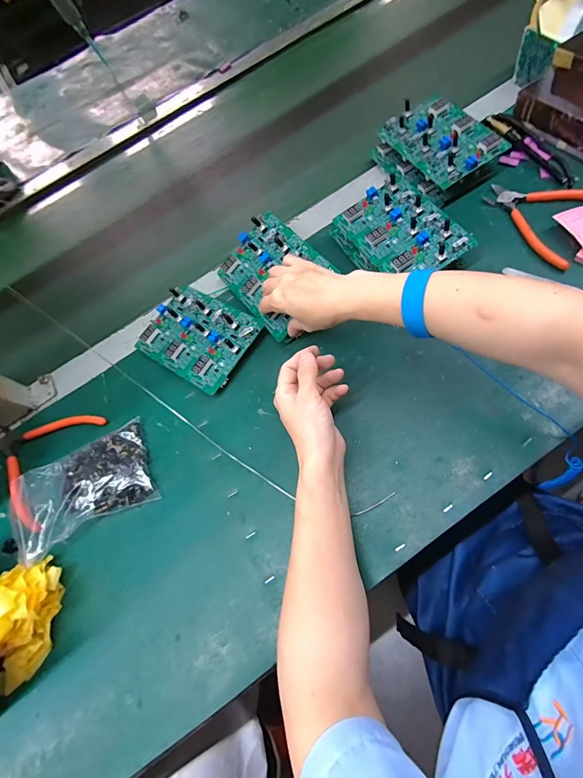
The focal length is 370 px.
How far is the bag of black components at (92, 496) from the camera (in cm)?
39.9
